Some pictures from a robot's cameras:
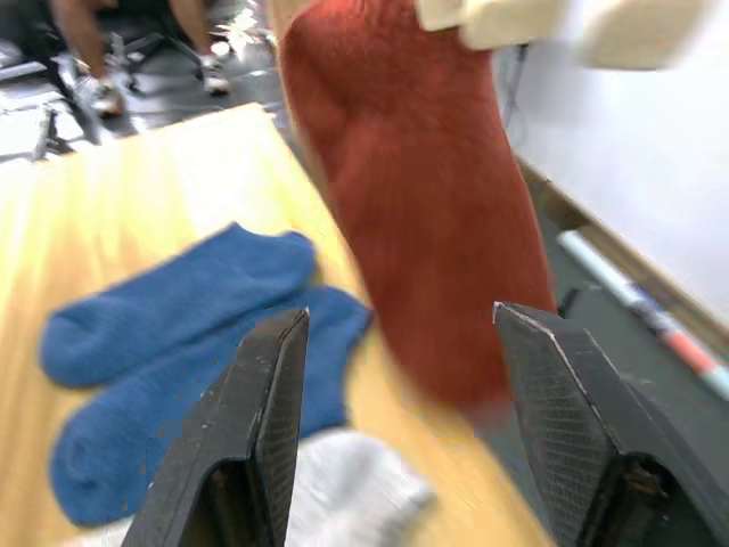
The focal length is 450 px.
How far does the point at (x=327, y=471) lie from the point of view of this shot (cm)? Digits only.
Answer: 21.2
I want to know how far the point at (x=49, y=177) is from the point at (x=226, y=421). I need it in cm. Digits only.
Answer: 52.4
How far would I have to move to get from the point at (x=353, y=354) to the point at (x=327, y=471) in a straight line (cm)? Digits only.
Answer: 7.1
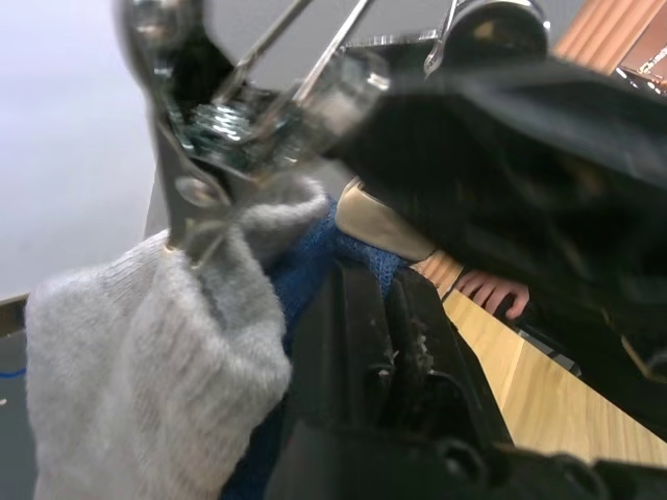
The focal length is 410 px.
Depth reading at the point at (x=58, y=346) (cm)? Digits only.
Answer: 9.3
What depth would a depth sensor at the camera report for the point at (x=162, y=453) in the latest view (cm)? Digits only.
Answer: 7.0
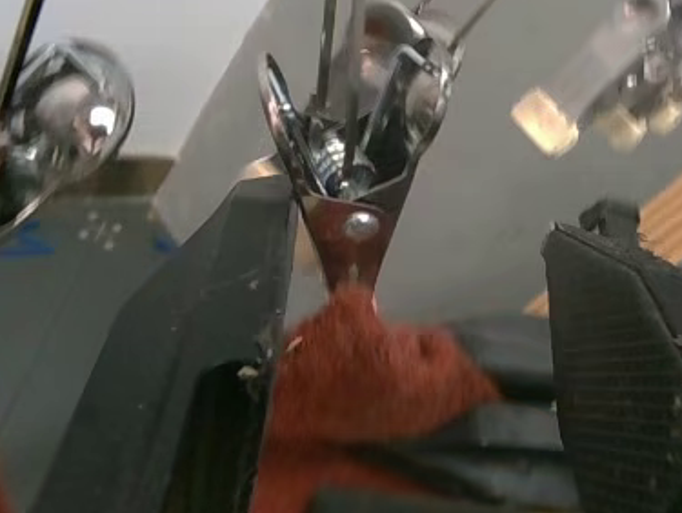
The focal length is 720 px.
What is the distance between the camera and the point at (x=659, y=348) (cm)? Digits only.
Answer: 7.5
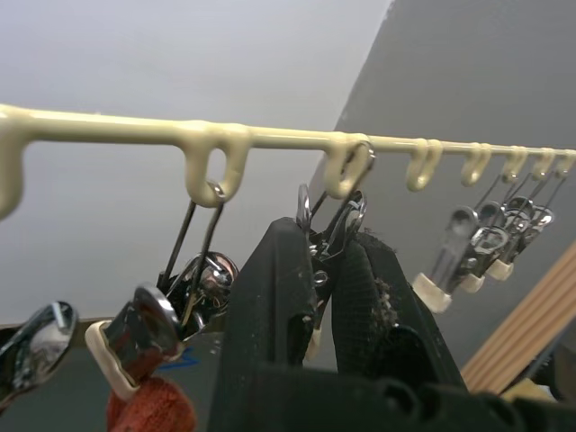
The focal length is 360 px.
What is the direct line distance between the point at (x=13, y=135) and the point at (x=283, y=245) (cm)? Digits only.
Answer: 6.2
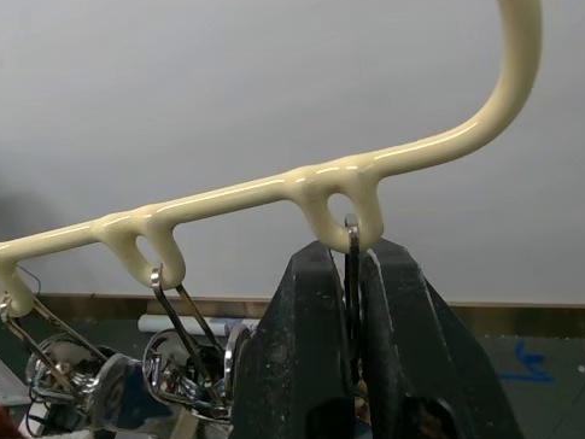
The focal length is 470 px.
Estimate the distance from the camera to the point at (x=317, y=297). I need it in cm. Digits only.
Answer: 7.4
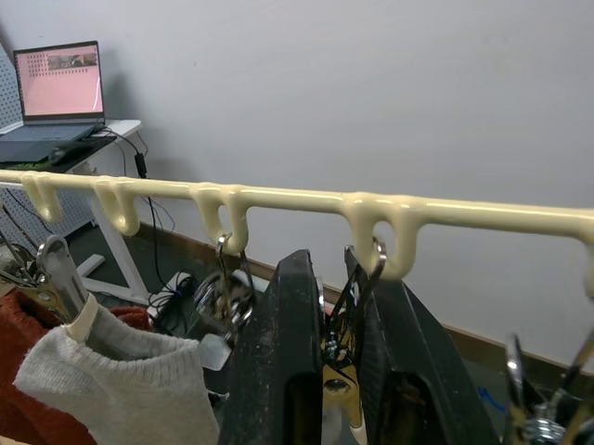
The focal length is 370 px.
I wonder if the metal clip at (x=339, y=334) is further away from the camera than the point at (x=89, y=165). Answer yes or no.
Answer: no
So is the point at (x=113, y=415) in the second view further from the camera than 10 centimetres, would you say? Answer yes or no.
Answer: no
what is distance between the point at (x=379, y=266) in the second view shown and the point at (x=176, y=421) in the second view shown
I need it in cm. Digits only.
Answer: 4.7
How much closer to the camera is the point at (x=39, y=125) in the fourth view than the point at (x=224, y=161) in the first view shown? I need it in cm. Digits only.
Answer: 37.3
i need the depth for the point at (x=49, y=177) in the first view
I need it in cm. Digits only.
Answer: 46.4
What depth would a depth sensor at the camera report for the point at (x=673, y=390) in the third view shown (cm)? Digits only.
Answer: 7.1
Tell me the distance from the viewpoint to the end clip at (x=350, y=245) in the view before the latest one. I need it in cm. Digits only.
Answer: 9.0
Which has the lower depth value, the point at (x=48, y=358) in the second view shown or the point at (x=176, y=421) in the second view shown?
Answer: point at (x=176, y=421) in the second view shown
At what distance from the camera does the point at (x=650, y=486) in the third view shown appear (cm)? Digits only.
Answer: 7.1
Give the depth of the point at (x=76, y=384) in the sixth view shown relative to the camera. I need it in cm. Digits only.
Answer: 15.4
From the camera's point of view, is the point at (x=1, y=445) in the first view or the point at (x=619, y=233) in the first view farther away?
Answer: point at (x=619, y=233) in the first view
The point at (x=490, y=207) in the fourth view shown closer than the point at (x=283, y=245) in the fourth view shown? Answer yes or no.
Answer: no
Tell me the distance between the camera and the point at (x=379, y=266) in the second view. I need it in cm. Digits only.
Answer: 8.5
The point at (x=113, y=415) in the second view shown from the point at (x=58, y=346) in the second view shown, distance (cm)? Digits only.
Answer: 2.5
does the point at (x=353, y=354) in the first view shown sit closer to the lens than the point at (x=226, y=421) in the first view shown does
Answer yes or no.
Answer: no
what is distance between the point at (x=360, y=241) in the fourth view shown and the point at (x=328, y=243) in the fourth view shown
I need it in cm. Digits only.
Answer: 1.1
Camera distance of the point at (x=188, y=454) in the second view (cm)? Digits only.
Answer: 6.6
